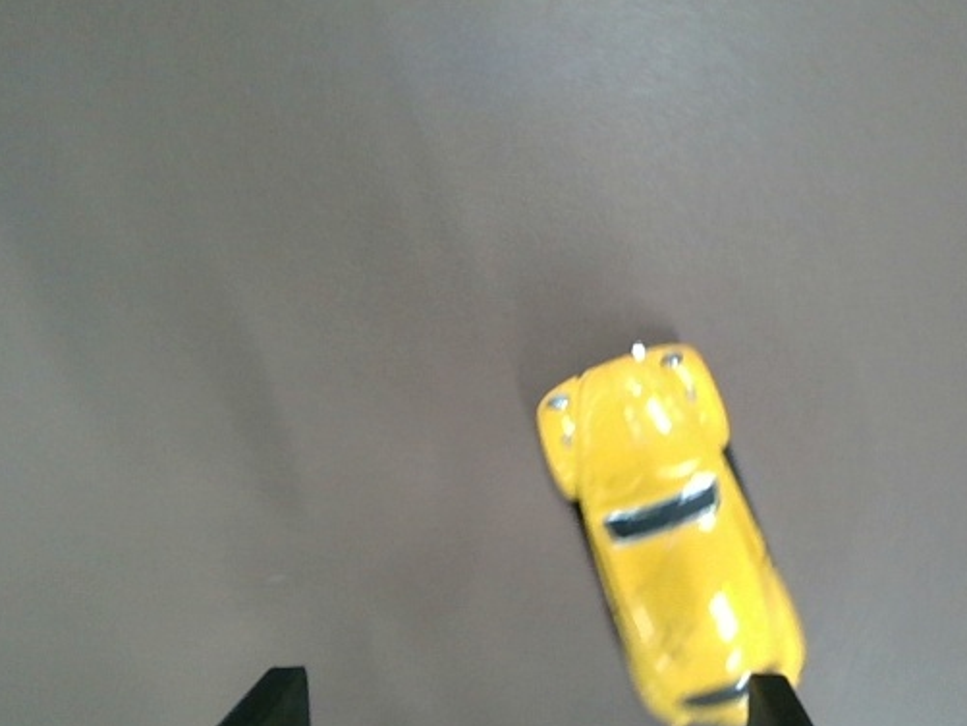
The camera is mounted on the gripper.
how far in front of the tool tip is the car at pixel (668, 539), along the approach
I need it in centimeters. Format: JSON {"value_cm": 2.0}
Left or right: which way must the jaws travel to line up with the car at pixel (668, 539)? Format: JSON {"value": "right"}
